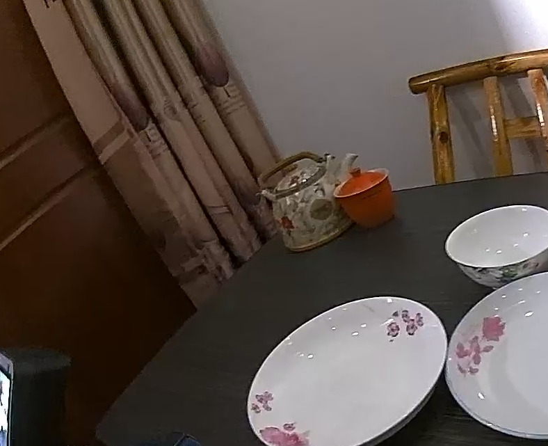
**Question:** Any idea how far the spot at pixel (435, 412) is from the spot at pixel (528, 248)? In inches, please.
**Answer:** They're about 7.2 in apart.

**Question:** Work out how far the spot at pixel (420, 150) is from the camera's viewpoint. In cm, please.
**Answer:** Approximately 88.0 cm.

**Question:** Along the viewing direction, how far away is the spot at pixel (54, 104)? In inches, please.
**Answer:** The spot at pixel (54, 104) sits about 39.8 in away.

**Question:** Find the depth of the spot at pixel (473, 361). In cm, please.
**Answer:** Close to 28.2 cm.

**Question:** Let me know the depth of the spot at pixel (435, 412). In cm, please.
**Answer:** Somewhere near 27.8 cm.

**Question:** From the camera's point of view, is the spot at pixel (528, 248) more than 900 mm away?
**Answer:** nope

